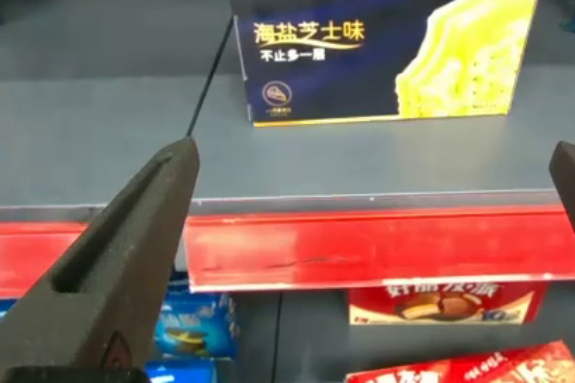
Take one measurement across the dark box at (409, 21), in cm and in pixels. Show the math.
Actual span ≈ 17.6 cm
Opposite edges: (235, 28), (533, 17)
Apparent span = √((533 − 235)² + (28 − 17)²) = 298 px
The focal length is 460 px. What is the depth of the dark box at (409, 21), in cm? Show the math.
Depth = focal length × actual span / apparent span = 460 × 17.6 / 298 = 27.2 cm
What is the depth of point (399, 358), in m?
0.609
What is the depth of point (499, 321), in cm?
64.5
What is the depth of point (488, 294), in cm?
60.6
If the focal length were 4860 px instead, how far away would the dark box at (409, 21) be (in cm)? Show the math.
Depth = focal length × actual span / apparent span = 4860 × 17.6 / 298 = 287.0 cm
